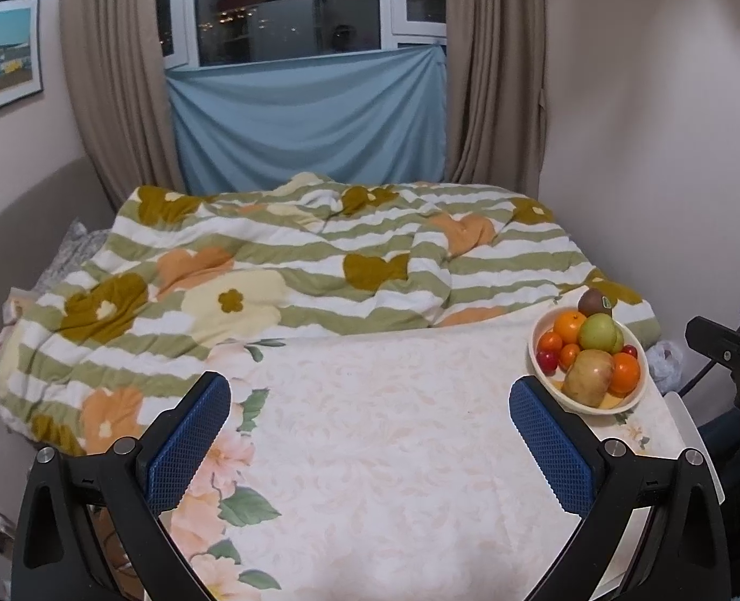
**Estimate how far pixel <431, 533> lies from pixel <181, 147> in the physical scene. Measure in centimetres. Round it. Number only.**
172

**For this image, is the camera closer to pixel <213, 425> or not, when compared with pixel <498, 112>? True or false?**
true

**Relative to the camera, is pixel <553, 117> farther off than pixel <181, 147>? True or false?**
false

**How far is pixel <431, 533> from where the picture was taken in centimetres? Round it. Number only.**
27

